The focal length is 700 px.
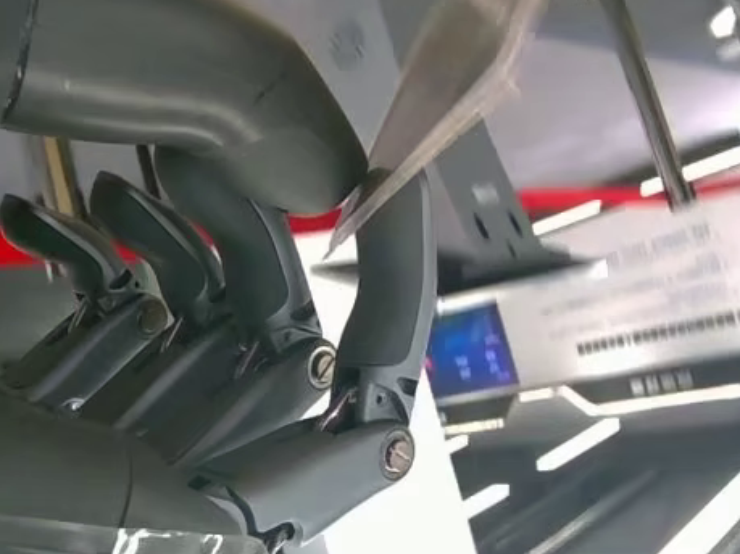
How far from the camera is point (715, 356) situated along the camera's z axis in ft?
21.59

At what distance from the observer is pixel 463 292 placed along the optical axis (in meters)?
1.05

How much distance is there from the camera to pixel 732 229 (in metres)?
6.40

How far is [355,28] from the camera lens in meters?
1.26

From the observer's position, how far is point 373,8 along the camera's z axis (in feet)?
4.02
